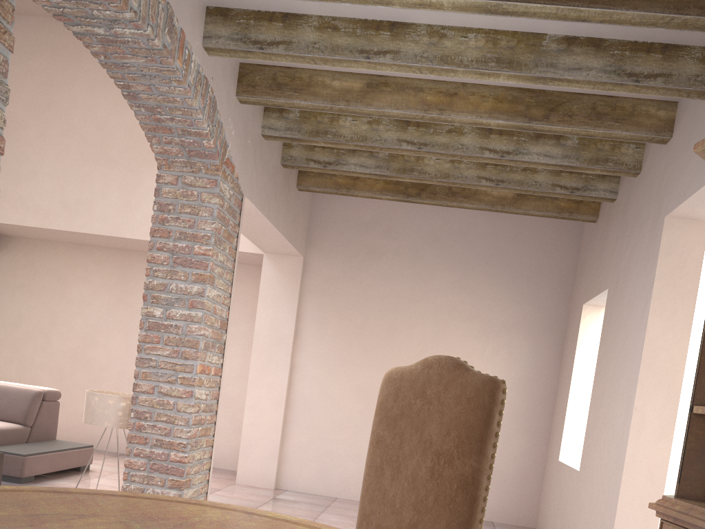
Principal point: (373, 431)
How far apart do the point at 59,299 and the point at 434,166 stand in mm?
4608

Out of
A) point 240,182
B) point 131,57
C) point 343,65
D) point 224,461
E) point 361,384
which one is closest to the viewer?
point 131,57

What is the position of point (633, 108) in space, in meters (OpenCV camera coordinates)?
(1.45, -1.80, 3.49)

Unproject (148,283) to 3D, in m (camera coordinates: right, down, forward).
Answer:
(-1.35, -0.89, 3.75)

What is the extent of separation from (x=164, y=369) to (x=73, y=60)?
4.34 m

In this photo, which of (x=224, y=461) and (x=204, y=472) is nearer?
(x=204, y=472)

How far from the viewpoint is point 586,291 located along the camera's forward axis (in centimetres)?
512

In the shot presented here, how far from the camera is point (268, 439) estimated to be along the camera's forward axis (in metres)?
6.03

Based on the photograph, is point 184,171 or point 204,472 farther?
point 204,472

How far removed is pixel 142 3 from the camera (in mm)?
2590

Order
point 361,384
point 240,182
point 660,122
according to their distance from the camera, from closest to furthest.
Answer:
point 660,122 < point 240,182 < point 361,384

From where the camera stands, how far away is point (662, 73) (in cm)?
296

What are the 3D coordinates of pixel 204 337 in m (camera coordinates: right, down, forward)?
(-1.03, -0.57, 3.79)

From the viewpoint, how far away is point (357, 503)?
5.94 meters

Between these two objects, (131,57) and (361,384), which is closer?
(131,57)

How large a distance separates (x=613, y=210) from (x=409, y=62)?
2.22 meters

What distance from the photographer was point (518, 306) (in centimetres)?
580

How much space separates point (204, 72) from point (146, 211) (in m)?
3.17

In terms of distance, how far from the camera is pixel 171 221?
3.71 m

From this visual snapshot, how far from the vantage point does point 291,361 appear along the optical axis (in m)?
6.02

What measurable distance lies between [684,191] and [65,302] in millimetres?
6293

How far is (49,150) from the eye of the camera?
618cm

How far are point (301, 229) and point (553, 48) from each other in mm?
3067
